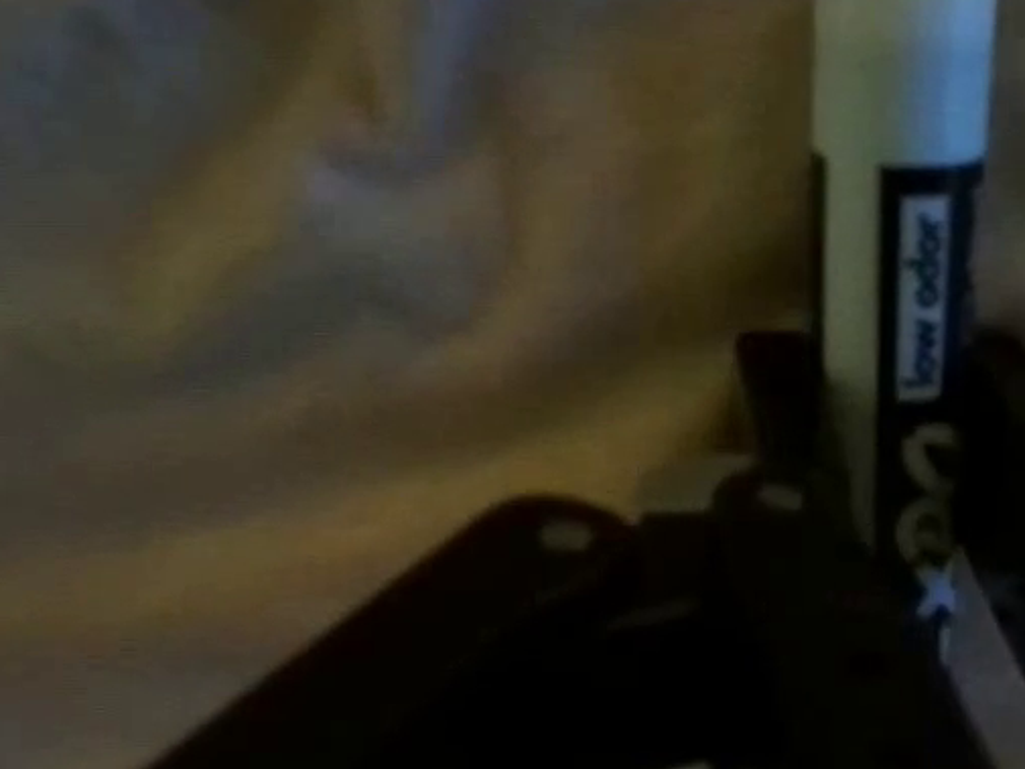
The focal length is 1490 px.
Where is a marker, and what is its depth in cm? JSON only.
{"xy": [900, 21], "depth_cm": 14.9}
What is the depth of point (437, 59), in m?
0.165
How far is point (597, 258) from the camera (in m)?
0.172
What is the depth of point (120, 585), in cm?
18.4
